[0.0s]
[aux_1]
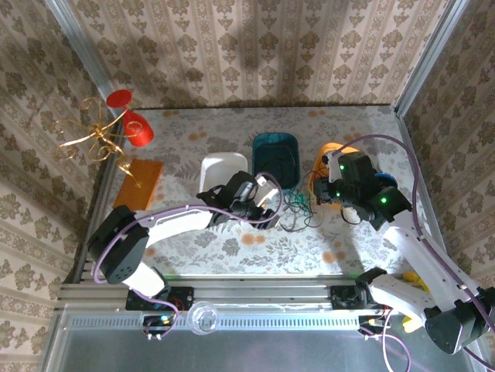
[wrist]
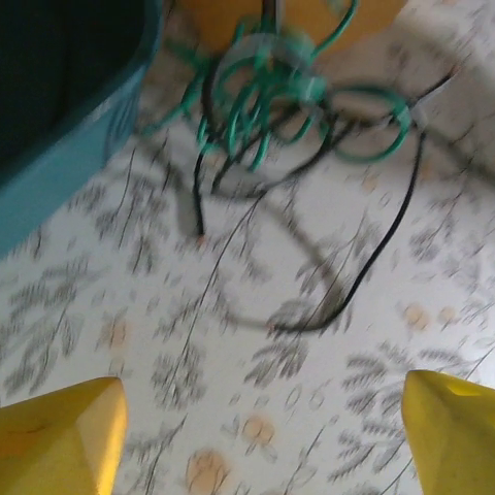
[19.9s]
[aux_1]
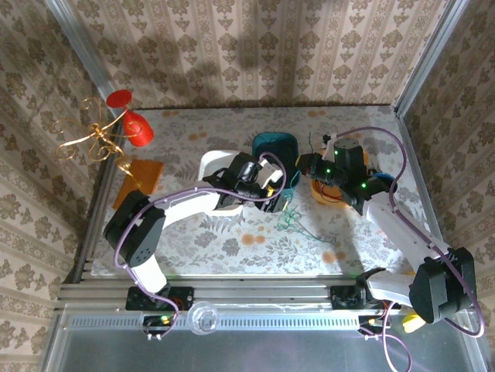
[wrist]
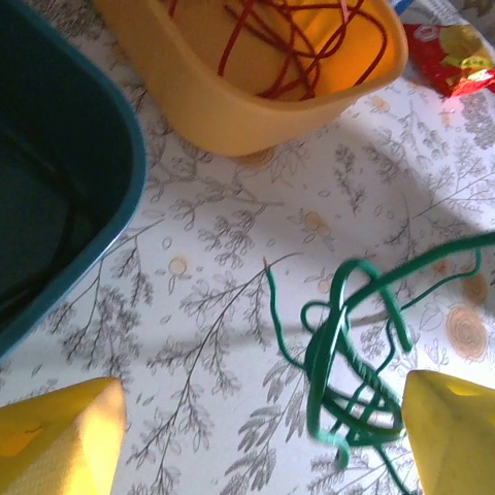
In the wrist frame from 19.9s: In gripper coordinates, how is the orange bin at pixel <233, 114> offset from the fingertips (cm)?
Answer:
1 centimeter to the left, 5 centimeters up and 13 centimeters forward, gripper frame.
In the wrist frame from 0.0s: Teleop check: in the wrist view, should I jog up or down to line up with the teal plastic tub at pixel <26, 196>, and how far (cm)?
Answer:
Estimate: 3 centimeters up.
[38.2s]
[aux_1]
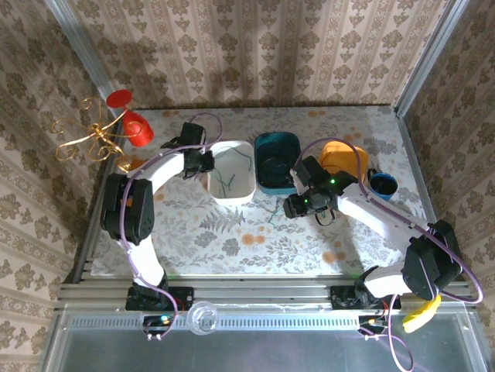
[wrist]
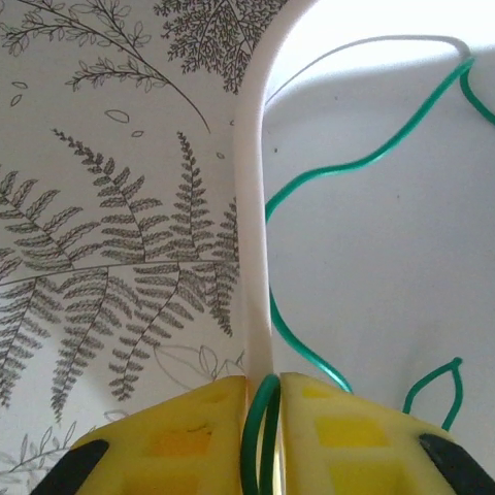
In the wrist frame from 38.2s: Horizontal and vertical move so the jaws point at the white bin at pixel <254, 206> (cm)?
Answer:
Approximately 0 centimeters to the left and 4 centimeters up.
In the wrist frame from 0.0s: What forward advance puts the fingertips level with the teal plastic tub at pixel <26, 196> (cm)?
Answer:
6 centimeters forward.
